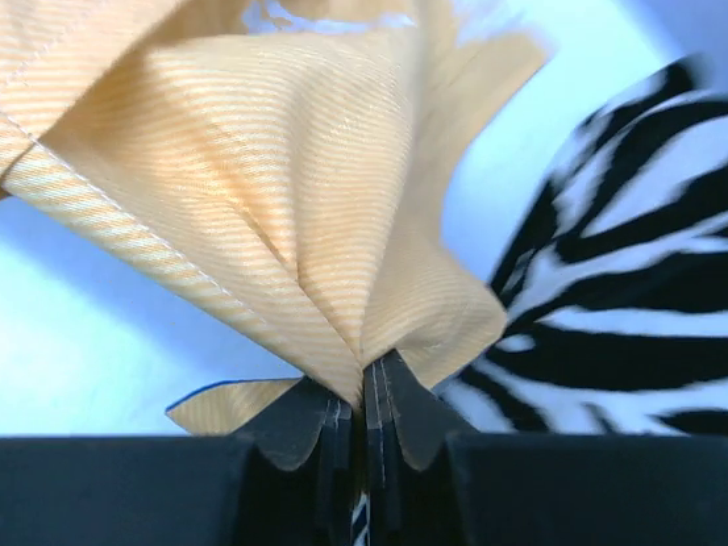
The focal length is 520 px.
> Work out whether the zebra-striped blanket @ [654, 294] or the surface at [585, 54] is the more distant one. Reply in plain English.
Looking at the zebra-striped blanket @ [654, 294] and the surface at [585, 54], the one further back is the surface at [585, 54].
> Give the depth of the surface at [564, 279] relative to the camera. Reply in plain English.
From the lens, the surface at [564, 279] is about 36.4 cm away.
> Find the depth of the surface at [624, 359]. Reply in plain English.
Relative to the camera, the surface at [624, 359] sits at a depth of 30.4 cm.
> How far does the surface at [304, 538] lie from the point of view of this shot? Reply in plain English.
From where the picture was taken, the surface at [304, 538] is about 5.5 cm away.
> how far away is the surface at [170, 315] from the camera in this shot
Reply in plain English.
From the lens, the surface at [170, 315] is about 35.9 cm away.
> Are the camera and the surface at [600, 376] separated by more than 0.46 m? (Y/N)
N
